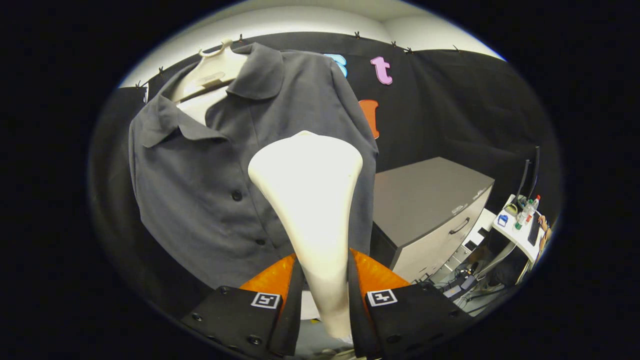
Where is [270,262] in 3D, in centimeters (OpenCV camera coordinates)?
(-10.5, 16.9, 27.5)

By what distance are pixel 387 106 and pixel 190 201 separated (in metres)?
1.239

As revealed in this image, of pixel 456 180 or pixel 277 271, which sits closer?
pixel 277 271

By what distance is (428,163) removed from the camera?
59.0cm

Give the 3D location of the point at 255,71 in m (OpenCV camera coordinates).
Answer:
(-0.094, -0.180, 0.152)

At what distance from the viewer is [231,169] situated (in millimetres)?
208

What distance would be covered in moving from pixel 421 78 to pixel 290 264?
1.651 meters

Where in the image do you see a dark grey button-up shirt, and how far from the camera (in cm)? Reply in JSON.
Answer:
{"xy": [199, 170], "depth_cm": 18.4}

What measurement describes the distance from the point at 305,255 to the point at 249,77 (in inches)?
9.71

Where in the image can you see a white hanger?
[212,75]

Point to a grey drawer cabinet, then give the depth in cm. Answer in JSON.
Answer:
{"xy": [431, 210], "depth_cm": 34.1}

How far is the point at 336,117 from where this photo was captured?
241mm

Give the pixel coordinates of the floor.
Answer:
(475, 303)

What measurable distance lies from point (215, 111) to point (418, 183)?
548 mm

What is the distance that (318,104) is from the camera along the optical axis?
0.730 feet

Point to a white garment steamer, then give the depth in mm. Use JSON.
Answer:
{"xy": [310, 190], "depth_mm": 123}

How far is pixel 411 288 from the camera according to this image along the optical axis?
6.1 cm

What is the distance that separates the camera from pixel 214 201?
210 mm

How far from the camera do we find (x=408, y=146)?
1.201 meters

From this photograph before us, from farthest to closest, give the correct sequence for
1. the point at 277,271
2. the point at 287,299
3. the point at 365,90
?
the point at 365,90 → the point at 277,271 → the point at 287,299

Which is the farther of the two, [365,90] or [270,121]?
[365,90]

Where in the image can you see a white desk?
(521, 234)

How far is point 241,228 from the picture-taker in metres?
0.241
